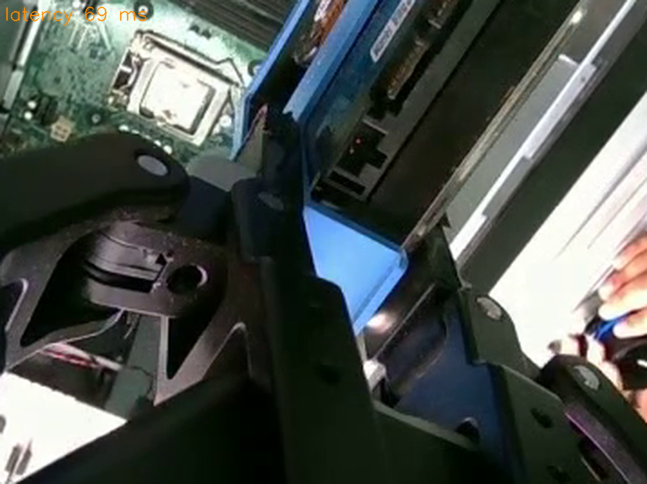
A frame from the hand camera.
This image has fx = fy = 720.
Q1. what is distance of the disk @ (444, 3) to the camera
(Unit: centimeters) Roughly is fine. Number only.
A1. 12

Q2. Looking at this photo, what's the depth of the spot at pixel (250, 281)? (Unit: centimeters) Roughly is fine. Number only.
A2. 10

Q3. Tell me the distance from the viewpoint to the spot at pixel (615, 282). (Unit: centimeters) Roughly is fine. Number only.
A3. 52

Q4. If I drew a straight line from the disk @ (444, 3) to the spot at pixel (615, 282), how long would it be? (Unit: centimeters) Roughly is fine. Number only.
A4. 45

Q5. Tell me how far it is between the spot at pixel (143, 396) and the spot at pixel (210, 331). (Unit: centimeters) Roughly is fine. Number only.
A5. 29

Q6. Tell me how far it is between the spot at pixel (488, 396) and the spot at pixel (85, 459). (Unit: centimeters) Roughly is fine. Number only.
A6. 6

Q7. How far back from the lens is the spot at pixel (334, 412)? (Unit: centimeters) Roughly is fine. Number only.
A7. 8

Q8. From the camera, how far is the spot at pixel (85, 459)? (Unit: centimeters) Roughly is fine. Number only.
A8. 7

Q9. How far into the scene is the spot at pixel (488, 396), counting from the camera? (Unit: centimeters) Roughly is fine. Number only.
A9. 10

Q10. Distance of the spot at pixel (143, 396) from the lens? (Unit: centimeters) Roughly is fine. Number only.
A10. 37

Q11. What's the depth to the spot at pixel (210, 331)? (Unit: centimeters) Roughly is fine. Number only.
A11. 11

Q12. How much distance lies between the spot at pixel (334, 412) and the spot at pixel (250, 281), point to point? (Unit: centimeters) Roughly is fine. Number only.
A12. 3

